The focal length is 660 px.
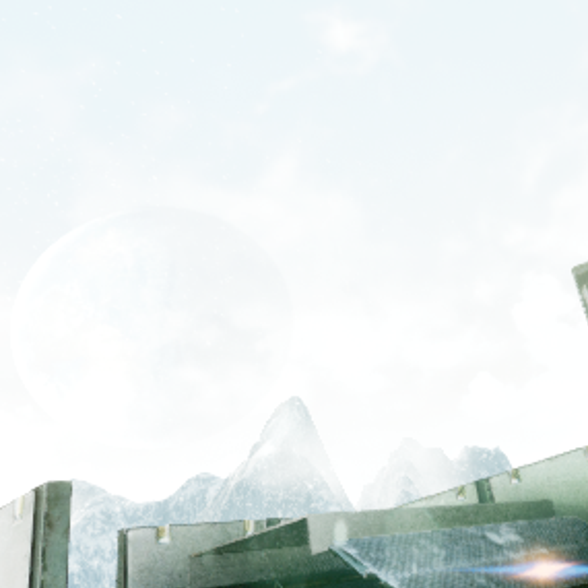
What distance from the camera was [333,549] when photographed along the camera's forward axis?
4.58 m

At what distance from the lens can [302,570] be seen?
647 centimetres

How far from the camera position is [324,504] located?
265ft

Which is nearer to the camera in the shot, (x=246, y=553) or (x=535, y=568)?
(x=535, y=568)

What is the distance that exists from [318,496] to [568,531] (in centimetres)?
7880

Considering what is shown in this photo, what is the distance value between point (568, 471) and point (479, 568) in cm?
265

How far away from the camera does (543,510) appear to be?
672 cm

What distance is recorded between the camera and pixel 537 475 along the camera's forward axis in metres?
7.08

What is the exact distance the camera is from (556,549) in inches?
216

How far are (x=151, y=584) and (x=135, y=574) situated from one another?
19cm

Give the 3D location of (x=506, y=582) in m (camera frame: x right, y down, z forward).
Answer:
(1.52, 2.05, 4.55)

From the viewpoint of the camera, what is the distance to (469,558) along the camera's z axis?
15.9 ft

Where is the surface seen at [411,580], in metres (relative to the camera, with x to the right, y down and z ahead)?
(0.78, 1.84, 4.25)

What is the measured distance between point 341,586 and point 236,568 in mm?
1595

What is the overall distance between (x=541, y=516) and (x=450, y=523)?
1553 mm

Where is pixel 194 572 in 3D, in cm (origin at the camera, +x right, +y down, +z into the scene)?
(-75, 230, 583)

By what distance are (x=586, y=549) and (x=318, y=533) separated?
106 inches

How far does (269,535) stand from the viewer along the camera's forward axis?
5.42 meters

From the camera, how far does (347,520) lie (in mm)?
5027
